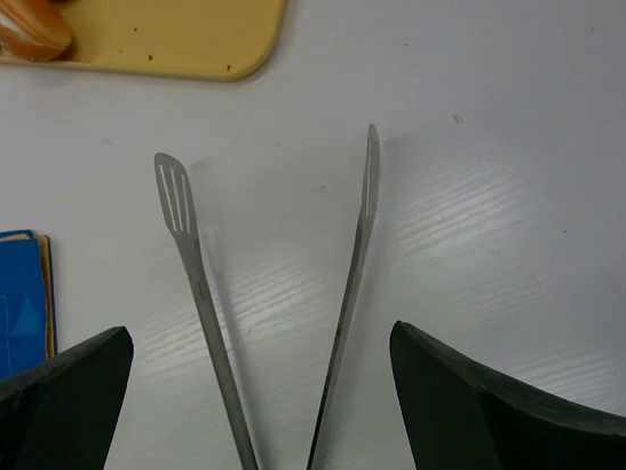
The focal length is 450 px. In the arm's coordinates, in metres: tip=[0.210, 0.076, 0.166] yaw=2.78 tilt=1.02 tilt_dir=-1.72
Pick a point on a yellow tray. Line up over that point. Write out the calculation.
Yellow tray: pixel (190, 39)
Going straight down, the gripper lands at: (343, 332)
Gap right in the picture ≈ -0.104 m
Gap up in the picture ≈ 0.215 m
Picture right, in the arm's axes = (cos(yaw), sin(yaw)) = (cos(2.78), sin(2.78)) = (-0.935, 0.354)
Picture up, in the arm's axes = (-sin(yaw), cos(yaw)) = (-0.354, -0.935)
Move = gap right × picture right + gap up × picture up = -0.104 × (-0.935, 0.354) + 0.215 × (-0.354, -0.935) = (0.021, -0.238) m
New position = tip + move = (0.210, 0.076) + (0.021, -0.238) = (0.231, -0.162) m
Length of the move = √(0.021² + (-0.238)²) = 0.239 m
Already lined up (within 0.02 m)? 0.239 ≥ 0.02, so no
